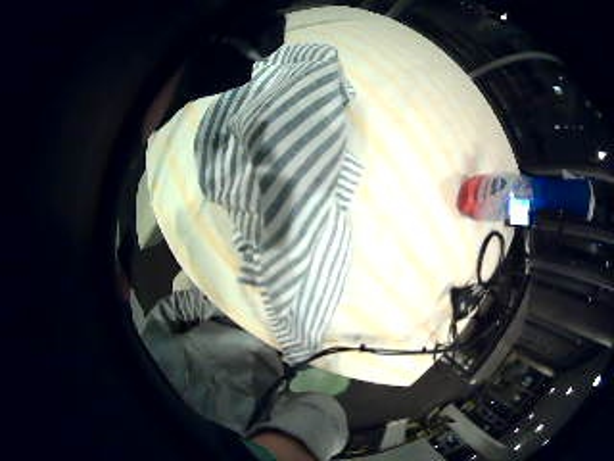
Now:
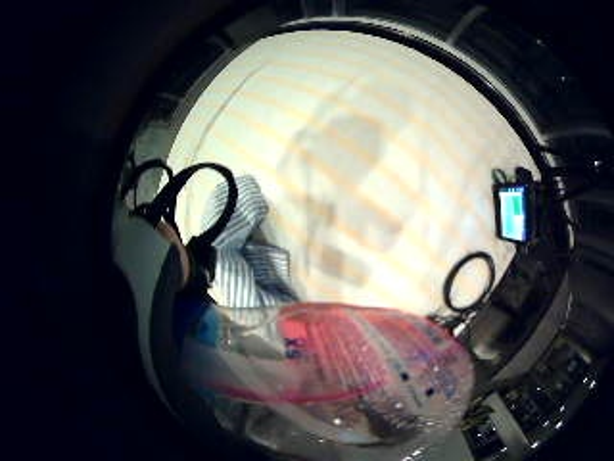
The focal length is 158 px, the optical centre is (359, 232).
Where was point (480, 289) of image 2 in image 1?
[494, 266]
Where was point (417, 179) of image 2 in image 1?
[473, 159]
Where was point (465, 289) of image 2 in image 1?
[487, 262]
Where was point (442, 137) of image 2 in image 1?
[484, 141]
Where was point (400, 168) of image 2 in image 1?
[465, 146]
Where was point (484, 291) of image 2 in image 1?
[495, 269]
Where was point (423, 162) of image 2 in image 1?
[476, 150]
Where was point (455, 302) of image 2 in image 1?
[481, 273]
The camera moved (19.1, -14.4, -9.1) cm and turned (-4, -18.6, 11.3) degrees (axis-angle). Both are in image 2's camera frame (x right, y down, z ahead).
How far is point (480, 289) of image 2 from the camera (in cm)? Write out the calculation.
Match in image 1: (494, 266)
Lens distortion: too large to triangulate
Depth by eye: about 28.7 cm
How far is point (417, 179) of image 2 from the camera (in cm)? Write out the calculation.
Match in image 1: (473, 159)
Lens distortion: too large to triangulate
Depth by eye: about 25.9 cm
